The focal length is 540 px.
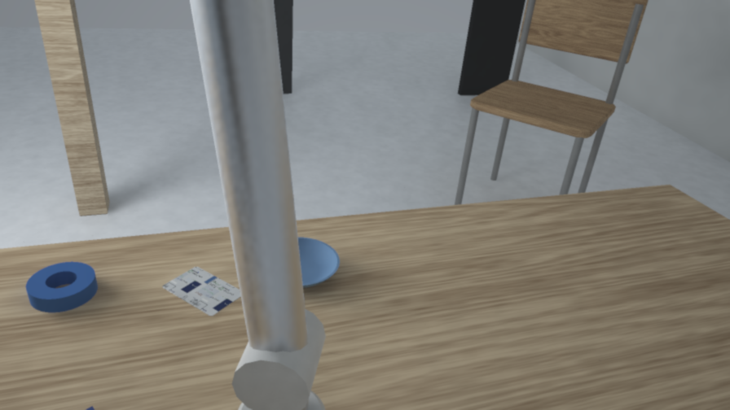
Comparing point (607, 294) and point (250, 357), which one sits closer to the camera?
point (250, 357)

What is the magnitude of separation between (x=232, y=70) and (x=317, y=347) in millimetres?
231

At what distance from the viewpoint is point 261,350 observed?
39.7cm

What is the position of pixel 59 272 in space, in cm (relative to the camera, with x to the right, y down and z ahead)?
(-35.6, 7.8, 62.8)

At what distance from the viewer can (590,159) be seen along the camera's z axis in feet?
7.12

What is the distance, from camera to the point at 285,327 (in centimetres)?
38.7

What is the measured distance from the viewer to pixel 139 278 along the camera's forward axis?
659 mm

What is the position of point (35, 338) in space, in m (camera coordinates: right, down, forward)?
(-0.343, 0.139, 0.561)

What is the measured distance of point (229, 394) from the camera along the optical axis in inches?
20.35

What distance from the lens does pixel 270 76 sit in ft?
1.01

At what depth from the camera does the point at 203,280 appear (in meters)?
0.66

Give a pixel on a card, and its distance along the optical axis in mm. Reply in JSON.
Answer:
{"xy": [203, 290], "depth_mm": 647}

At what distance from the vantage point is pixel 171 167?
231.9cm

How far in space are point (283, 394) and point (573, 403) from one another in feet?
1.01

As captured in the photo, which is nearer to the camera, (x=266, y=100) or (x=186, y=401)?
(x=266, y=100)

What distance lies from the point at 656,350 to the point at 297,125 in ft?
7.92

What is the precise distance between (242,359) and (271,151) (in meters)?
0.17

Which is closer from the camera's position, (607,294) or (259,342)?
(259,342)
